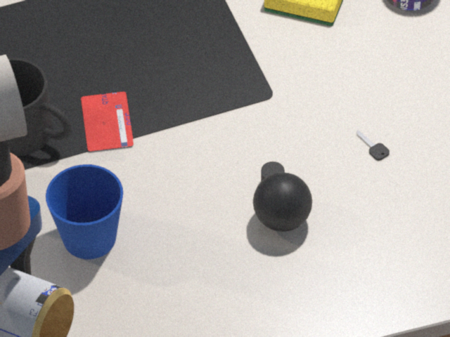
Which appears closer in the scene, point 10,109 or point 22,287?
point 10,109

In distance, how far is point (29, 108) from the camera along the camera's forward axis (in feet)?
6.754

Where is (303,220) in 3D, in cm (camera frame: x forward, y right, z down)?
(201.2, 8.7, 5.8)

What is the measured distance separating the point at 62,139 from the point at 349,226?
13.72 inches

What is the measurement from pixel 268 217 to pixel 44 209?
26.3 centimetres

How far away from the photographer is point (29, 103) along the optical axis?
7.081 feet

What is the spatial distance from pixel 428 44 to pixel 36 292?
0.814 metres

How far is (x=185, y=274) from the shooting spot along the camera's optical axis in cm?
200.5

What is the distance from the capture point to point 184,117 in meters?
2.147

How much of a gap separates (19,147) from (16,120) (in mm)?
663

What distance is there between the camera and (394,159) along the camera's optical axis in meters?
2.104

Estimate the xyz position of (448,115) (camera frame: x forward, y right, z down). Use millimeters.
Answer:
(2146, 265, -63)

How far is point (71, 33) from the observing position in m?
2.237

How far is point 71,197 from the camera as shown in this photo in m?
2.024

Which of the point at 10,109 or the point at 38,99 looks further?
the point at 38,99

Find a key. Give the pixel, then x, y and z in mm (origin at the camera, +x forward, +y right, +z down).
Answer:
(375, 148), at (2111, 175, -23)

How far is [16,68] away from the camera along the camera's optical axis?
6.931 ft

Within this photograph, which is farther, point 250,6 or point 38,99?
point 250,6

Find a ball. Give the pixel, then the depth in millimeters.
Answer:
[282,201], 1991 millimeters
